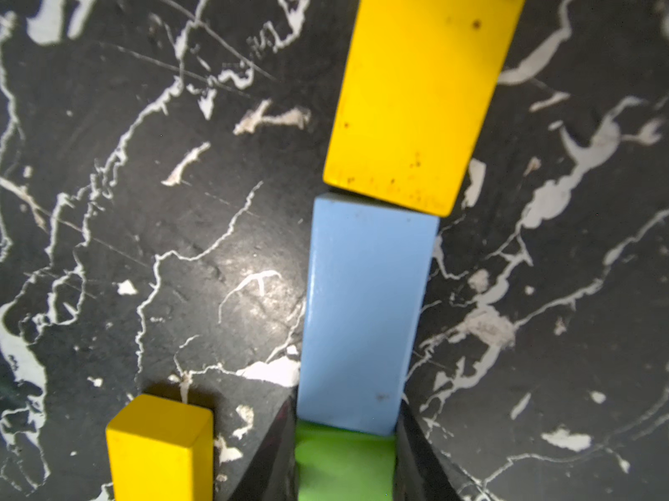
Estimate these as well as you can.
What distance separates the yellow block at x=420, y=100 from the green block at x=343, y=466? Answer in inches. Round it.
4 inches
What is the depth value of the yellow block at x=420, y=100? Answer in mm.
53 millimetres
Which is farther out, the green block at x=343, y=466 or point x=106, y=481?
point x=106, y=481
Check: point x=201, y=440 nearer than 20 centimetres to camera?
yes
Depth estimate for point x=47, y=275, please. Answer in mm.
94 millimetres
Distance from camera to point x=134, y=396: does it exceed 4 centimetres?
yes
